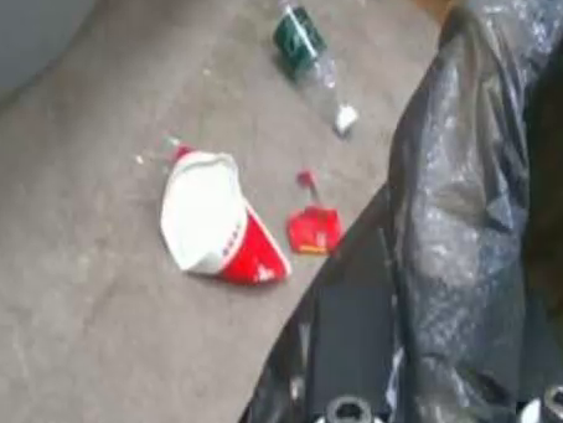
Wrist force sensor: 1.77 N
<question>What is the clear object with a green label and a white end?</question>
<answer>It is a plastic bottle.</answer>
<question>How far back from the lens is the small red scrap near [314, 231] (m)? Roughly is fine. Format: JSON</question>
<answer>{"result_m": 0.72}</answer>
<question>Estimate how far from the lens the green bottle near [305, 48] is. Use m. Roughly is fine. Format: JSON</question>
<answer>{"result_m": 0.84}</answer>
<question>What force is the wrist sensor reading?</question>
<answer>1.77 N</answer>
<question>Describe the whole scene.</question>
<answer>Some litter lies on a plain grey-brown floor: a crumpled white and red cup, a small red scrap with a bit of yellow, and a clear bottle with a green label. Shiny black plastic and dark gripper parts fill the right side of the view.</answer>
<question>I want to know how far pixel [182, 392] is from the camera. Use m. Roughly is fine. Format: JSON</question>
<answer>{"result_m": 0.54}</answer>
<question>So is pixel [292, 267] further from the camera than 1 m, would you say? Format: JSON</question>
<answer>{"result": false}</answer>
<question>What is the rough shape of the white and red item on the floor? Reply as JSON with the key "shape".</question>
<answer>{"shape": "flattened cone"}</answer>
